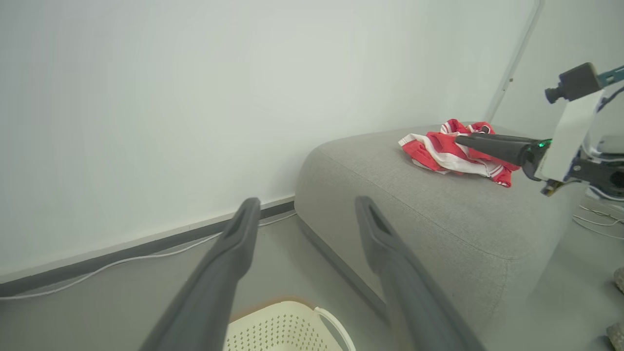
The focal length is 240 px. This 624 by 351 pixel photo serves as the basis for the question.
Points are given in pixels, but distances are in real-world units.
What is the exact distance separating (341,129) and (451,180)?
47.6 centimetres

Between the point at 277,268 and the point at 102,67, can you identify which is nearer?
the point at 102,67

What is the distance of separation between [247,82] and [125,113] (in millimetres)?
283

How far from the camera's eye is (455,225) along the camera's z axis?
412 millimetres

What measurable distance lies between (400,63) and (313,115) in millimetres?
409

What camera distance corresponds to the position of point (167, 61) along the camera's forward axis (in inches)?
19.13

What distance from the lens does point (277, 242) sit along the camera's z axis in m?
0.792

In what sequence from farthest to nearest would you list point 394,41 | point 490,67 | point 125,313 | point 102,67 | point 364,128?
point 490,67 → point 364,128 → point 394,41 → point 125,313 → point 102,67

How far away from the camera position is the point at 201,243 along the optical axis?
728 millimetres

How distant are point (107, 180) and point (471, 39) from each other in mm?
1476

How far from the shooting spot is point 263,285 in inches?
25.24

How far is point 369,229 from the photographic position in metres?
0.092

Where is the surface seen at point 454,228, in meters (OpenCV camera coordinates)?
(0.246, 0.075, 0.409)

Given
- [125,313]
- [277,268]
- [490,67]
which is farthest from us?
[490,67]

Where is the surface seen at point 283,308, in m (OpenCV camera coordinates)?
(-0.058, 0.238, 0.454)

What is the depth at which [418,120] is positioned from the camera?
1.183m

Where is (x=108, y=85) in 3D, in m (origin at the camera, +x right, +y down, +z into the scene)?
(-0.409, -0.202, 0.449)

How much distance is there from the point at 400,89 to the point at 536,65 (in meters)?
0.997

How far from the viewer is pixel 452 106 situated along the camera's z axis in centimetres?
130.7

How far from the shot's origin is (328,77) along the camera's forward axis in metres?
0.737

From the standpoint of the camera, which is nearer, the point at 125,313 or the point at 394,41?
the point at 125,313

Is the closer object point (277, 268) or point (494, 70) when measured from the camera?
point (277, 268)

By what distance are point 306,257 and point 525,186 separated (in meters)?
0.604
